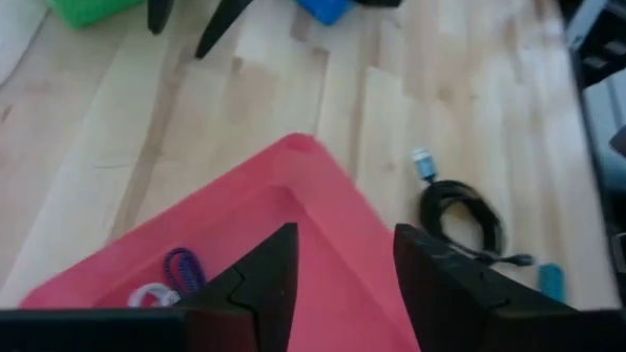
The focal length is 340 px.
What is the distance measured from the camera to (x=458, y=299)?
6.7cm

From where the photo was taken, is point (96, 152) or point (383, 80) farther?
point (383, 80)

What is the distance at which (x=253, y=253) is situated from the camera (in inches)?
3.20

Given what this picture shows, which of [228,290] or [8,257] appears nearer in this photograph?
[228,290]

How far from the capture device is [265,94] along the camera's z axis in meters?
0.305

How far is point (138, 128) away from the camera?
0.259 meters

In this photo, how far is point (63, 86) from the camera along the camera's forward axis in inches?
9.91

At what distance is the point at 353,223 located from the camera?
25.5 cm

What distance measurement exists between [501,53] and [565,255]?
10.33 inches

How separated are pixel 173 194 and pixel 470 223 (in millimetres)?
270

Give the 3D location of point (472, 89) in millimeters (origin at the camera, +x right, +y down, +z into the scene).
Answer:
(188, -102, 398)

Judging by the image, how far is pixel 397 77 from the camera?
366mm

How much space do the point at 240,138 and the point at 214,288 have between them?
0.229 meters

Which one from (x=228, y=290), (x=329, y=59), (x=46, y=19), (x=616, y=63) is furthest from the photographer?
(x=616, y=63)

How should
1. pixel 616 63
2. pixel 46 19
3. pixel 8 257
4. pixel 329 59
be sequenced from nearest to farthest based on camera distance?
pixel 8 257 < pixel 46 19 < pixel 329 59 < pixel 616 63

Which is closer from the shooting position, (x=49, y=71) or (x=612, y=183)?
(x=49, y=71)

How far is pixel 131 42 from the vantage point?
281 millimetres

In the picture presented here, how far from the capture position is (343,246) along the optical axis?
278 millimetres

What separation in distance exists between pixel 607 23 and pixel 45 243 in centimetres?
81.0

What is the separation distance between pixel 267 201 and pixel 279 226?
0.022 m

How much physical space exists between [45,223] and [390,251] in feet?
0.747

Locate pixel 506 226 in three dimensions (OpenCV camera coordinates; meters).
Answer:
(0.198, 0.052, 0.344)

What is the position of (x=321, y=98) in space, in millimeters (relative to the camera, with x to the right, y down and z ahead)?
(8, -74, 324)
